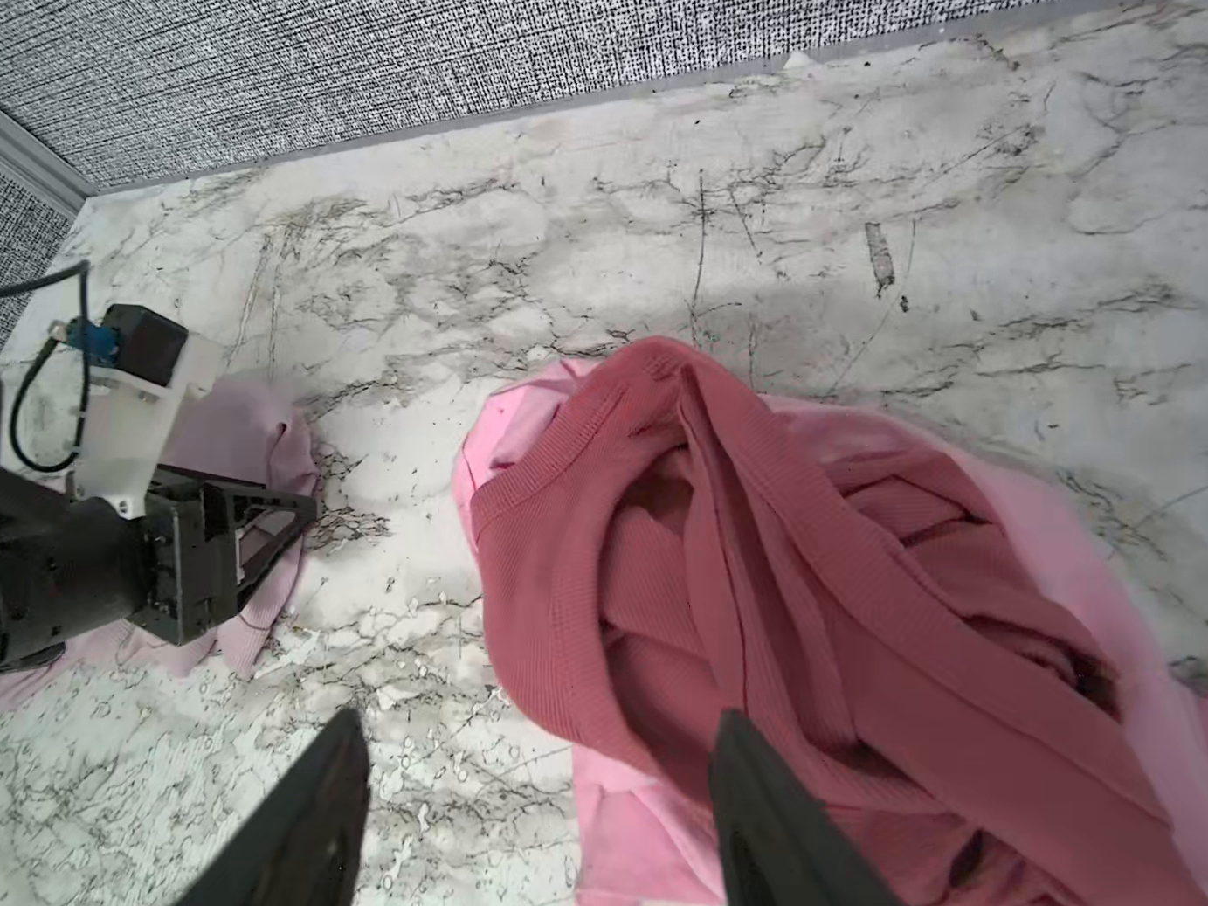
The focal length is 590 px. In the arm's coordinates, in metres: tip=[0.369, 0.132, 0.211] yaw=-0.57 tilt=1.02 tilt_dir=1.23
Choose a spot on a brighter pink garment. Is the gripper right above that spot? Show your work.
Brighter pink garment: at (656, 833)
Where the gripper would land: (648, 751)
Error right in the picture ≈ -0.015 m
Error up in the picture ≈ -0.025 m
Picture right, in the arm's axes = (cos(yaw), sin(yaw)) = (cos(-0.57), sin(-0.57)) = (0.842, -0.540)
Picture up, in the arm's axes = (-sin(yaw), cos(yaw)) = (0.540, 0.842)
Move = error right * picture right + error up * picture up = -0.015 * (0.842, -0.540) + (-0.025) * (0.540, 0.842) = (-0.026, -0.013) m
Goal = tip + move = (0.369, 0.132) + (-0.026, -0.013) = (0.343, 0.119) m
Distance to move = sqrt((-0.026)^2 + (-0.013)^2) = 0.029 m
Lined up (within 0.02 m)? 0.029 >= 0.02, so no
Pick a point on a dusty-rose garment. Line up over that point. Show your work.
Dusty-rose garment: at (708, 574)
Where the gripper would land: (648, 751)
Error right in the picture ≈ 0.024 m
Error up in the picture ≈ 0.044 m
Picture right, in the arm's axes = (cos(yaw), sin(yaw)) = (cos(-0.57), sin(-0.57)) = (0.842, -0.540)
Picture up, in the arm's axes = (-sin(yaw), cos(yaw)) = (0.540, 0.842)
Move = error right * picture right + error up * picture up = 0.024 * (0.842, -0.540) + 0.044 * (0.540, 0.842) = (0.044, 0.024) m
Goal = tip + move = (0.369, 0.132) + (0.044, 0.024) = (0.413, 0.156) m
Distance to move = sqrt(0.044^2 + 0.024^2) = 0.050 m
Lined up already (within 0.02 m)? 0.050 >= 0.02, so no
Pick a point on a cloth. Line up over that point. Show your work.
Cloth: at (265, 446)
Where the gripper would land: (648, 751)
Error right in the picture ≈ -0.262 m
Error up in the picture ≈ 0.175 m
Picture right, in the arm's axes = (cos(yaw), sin(yaw)) = (cos(-0.57), sin(-0.57)) = (0.842, -0.540)
Picture up, in the arm's axes = (-sin(yaw), cos(yaw)) = (0.540, 0.842)
Move = error right * picture right + error up * picture up = -0.262 * (0.842, -0.540) + 0.175 * (0.540, 0.842) = (-0.126, 0.289) m
Goal = tip + move = (0.369, 0.132) + (-0.126, 0.289) = (0.243, 0.421) m
Distance to move = sqrt((-0.126)^2 + 0.289^2) = 0.315 m
Lined up already (within 0.02 m)? 0.315 >= 0.02, so no
